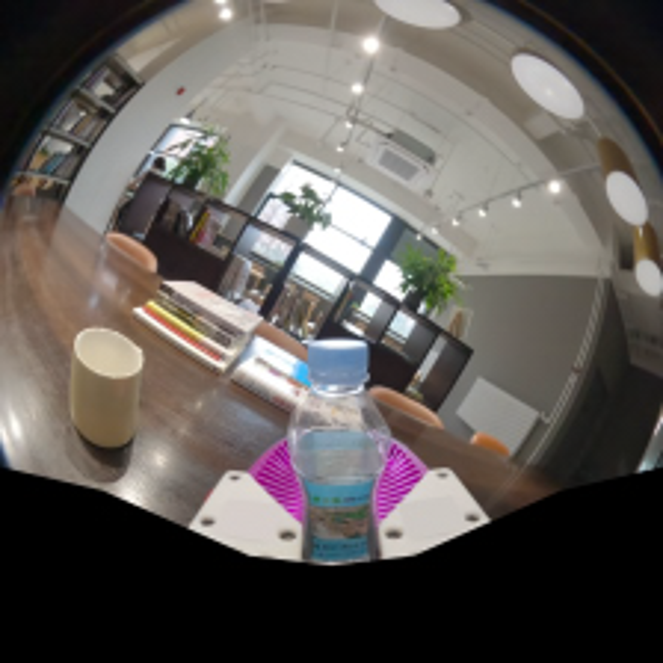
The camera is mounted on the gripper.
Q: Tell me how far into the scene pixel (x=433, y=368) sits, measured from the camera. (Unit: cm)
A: Pixel (x=433, y=368) sits about 227.3 centimeters away.
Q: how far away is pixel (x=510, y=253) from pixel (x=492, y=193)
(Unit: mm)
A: Straight line: 1413 millimeters.
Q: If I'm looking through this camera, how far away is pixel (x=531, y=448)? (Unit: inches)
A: About 86.7 inches from the camera.
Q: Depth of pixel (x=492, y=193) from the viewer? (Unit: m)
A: About 3.648 meters.
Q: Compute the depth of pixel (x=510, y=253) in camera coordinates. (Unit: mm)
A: Approximately 4377 millimeters.
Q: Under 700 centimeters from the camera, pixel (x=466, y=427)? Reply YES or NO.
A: YES
